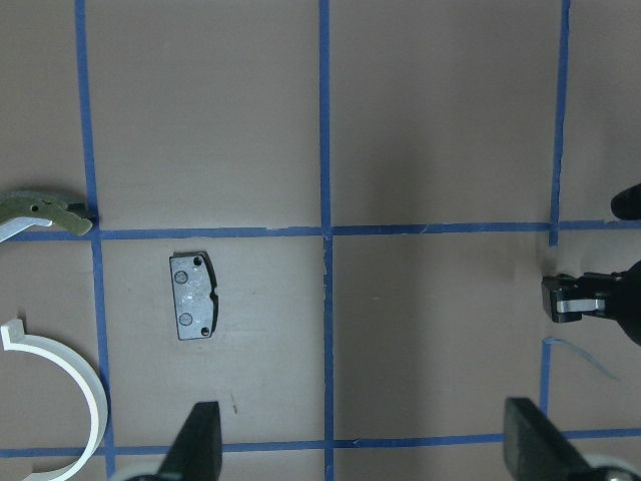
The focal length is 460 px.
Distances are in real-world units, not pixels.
What's the spatial distance between the point at (497, 84) and the point at (207, 155)? -> roughly 0.304 metres
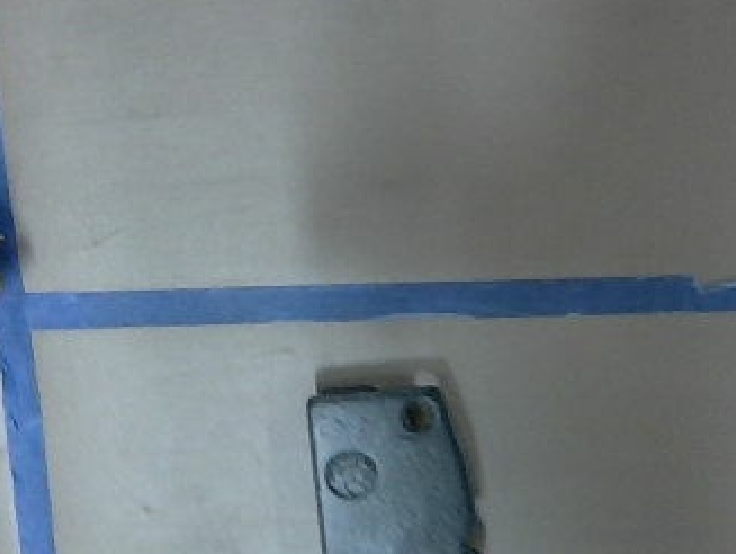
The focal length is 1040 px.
What's the spatial distance between the point at (172, 514) and the point at (431, 255)? -> roughly 0.101 metres
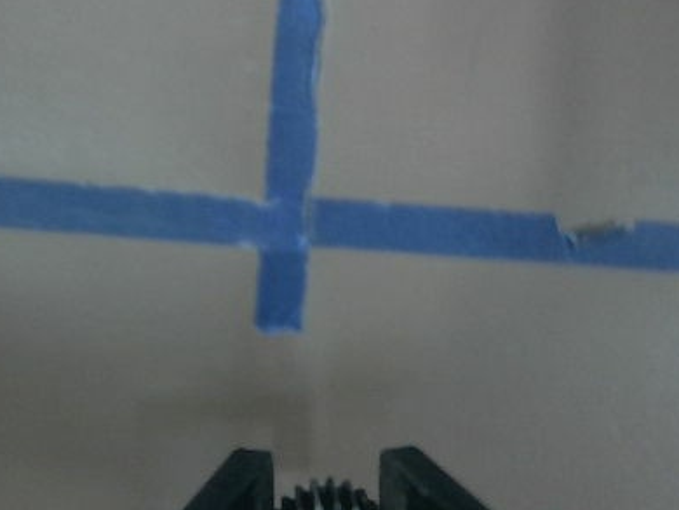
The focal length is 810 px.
What's the spatial distance between the point at (61, 409) and the point at (441, 86)? -> roughly 0.101 metres
